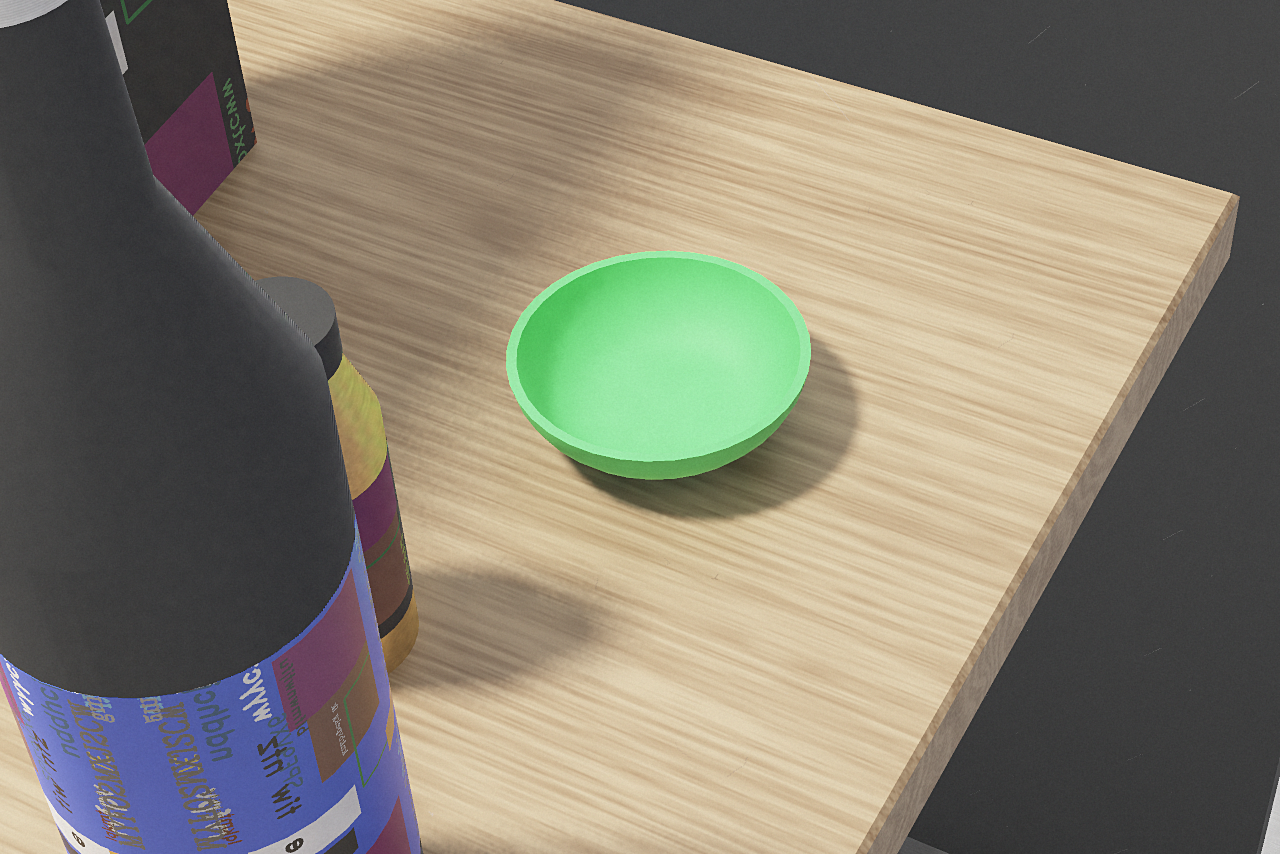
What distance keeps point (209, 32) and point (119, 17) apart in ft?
0.169

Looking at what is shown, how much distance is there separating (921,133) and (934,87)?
432 millimetres

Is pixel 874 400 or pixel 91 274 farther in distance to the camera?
pixel 874 400

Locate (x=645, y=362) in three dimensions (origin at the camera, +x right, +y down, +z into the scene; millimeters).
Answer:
(2, -19, 701)

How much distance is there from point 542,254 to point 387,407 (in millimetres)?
80

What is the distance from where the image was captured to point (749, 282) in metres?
0.695

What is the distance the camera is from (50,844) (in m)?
0.594

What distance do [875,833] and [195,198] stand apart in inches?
12.76

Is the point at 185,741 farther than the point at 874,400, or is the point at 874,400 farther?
the point at 874,400

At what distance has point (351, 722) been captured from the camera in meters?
0.472

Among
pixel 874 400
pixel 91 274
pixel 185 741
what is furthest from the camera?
pixel 874 400

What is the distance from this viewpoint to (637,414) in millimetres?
686

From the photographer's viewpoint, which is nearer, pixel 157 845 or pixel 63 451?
pixel 63 451

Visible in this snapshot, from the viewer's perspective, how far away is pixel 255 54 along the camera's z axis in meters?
0.828

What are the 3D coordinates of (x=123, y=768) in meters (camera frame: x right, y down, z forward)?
(-0.099, 0.066, 0.450)

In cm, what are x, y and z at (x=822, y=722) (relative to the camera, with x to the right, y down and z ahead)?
(4.8, 7.7, 60.9)

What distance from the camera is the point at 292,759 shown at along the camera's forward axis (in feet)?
1.512

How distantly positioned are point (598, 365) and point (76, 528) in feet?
1.015

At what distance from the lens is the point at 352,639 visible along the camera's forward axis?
18.22 inches

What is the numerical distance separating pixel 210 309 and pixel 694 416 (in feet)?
0.963

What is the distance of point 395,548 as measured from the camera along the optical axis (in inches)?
23.83

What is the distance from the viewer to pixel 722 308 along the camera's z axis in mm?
703

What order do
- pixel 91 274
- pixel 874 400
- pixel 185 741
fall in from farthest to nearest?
pixel 874 400 > pixel 185 741 > pixel 91 274
